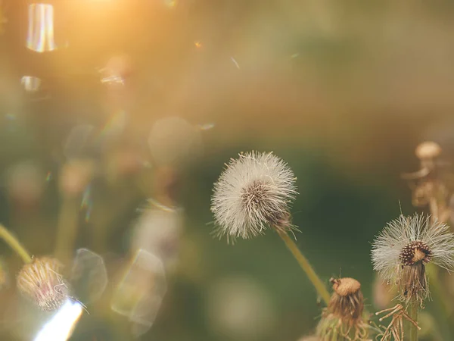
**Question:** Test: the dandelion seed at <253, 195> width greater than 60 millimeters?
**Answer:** no

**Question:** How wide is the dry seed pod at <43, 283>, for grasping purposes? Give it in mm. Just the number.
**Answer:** 16

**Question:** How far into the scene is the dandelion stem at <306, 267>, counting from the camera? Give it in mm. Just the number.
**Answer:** 247

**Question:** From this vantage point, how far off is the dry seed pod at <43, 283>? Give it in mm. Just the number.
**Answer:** 272

